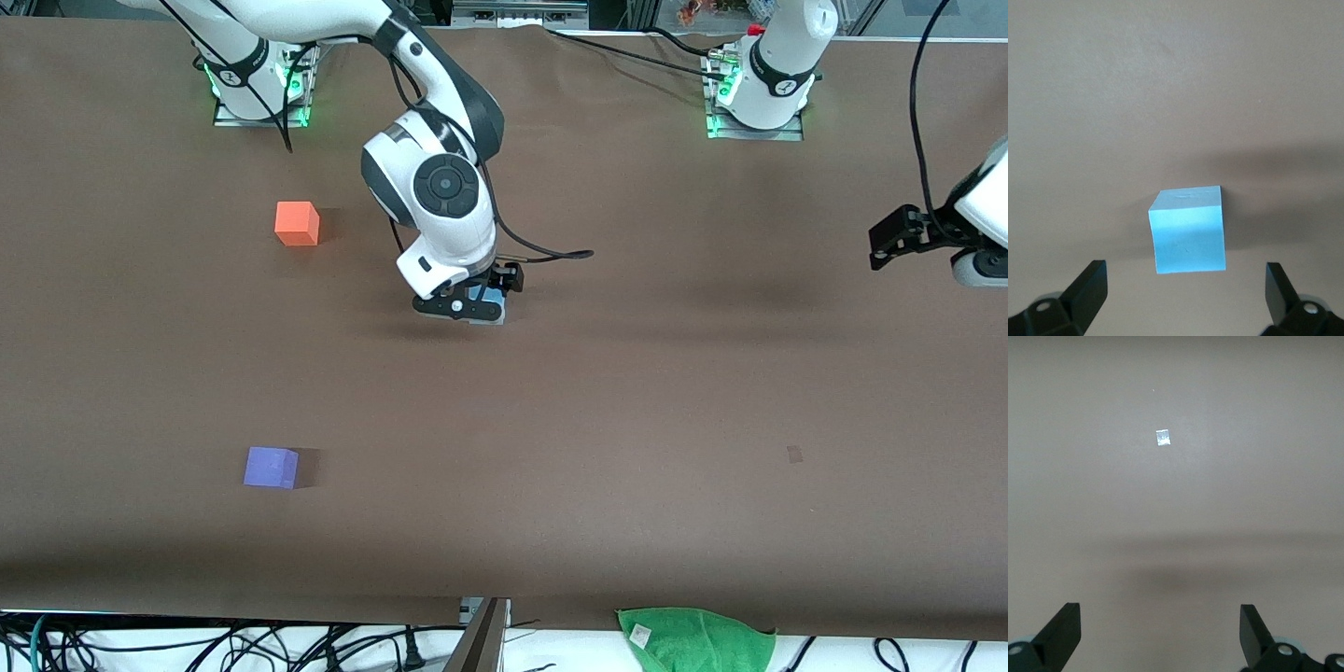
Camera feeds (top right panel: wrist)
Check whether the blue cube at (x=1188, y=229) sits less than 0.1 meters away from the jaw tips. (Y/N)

Y

